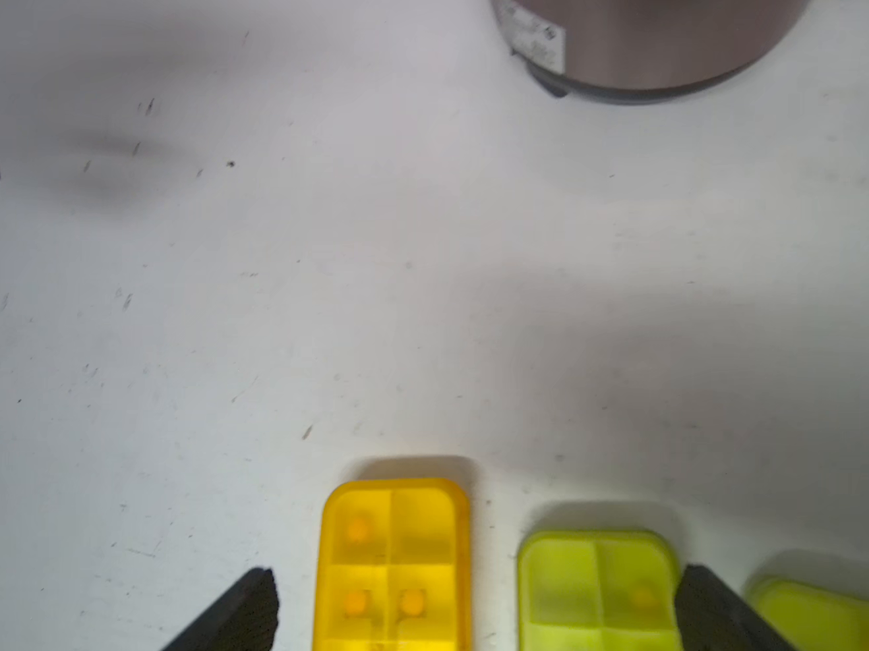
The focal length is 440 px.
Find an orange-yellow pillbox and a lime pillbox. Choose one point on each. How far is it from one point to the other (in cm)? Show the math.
Orange-yellow pillbox: at (391, 607), depth ≈ 19.8 cm
Lime pillbox: at (598, 630), depth ≈ 18.3 cm
Difference in the image plane ≈ 8.8 cm
Depth difference = 19.8 - 18.3 = 1.5 cm
Distance = sqrt(difference in the image plane^2 + depth difference^2) = sqrt(8.8^2 + 1.5^2) = 8.9 cm
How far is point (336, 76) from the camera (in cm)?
32.0
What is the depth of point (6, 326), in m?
0.30
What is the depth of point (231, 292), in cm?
28.0
